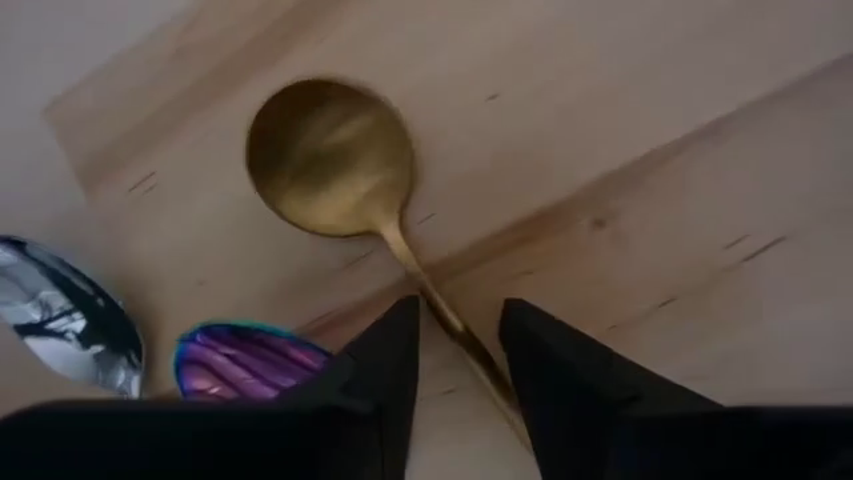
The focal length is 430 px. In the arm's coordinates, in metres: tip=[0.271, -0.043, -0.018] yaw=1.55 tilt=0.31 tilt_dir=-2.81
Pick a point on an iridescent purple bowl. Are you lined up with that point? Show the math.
Iridescent purple bowl: at (247, 360)
Where the gripper would land: (469, 316)
Gap right in the picture: about -0.052 m
Gap up in the picture: about -0.008 m
Picture right, in the arm's axes = (cos(yaw), sin(yaw)) = (cos(1.55), sin(1.55)) = (0.021, 1.000)
Picture up, in the arm's axes = (-sin(yaw), cos(yaw)) = (-1.000, 0.021)
Move = gap right * picture right + gap up * picture up = -0.052 * (0.021, 1.000) + (-0.008) * (-1.000, 0.021) = (0.007, -0.052) m
New position = tip + move = (0.271, -0.043) + (0.007, -0.052) = (0.278, -0.095) m
Distance to move = sqrt(0.007^2 + (-0.052)^2) = 0.052 m
Lined up (within 0.02 m)? 0.052 >= 0.02, so no
